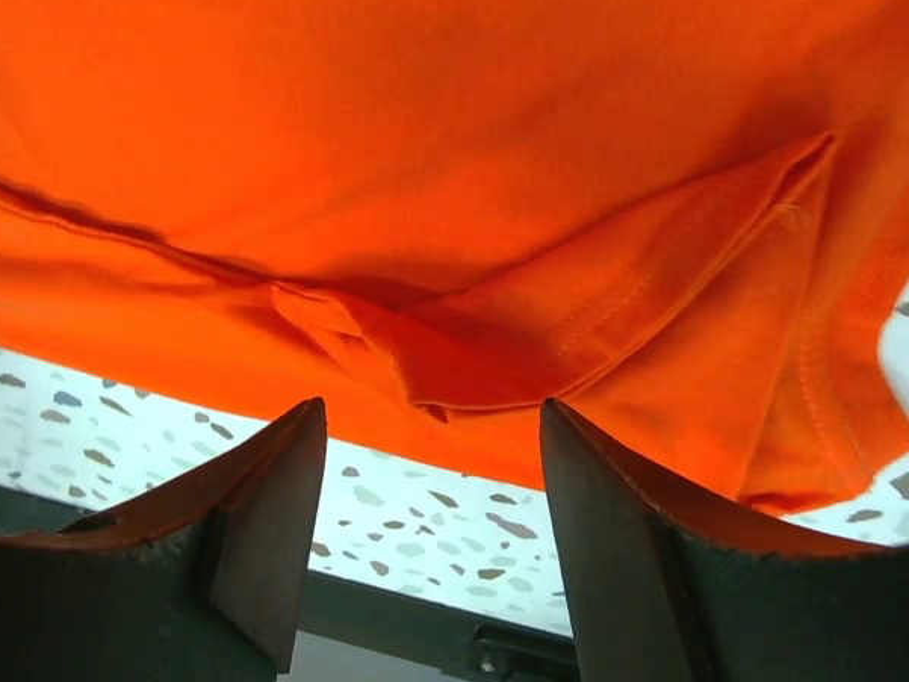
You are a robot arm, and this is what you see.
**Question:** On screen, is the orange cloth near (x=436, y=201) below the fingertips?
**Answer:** no

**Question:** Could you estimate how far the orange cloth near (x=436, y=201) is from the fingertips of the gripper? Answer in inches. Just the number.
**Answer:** 2.7

